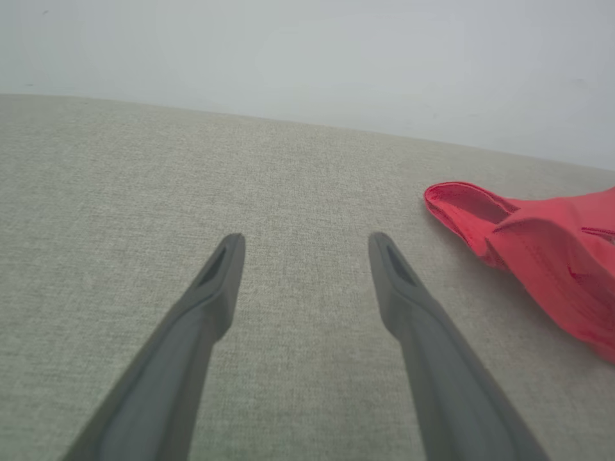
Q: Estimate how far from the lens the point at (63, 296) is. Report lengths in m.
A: approximately 0.149m
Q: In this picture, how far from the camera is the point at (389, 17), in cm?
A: approximately 43.8cm
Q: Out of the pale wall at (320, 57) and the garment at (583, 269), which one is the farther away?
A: the pale wall
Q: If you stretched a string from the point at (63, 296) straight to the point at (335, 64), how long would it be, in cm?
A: approximately 47.2cm
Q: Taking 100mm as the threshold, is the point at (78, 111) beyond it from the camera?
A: yes
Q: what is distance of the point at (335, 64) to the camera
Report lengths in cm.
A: approximately 48.1cm
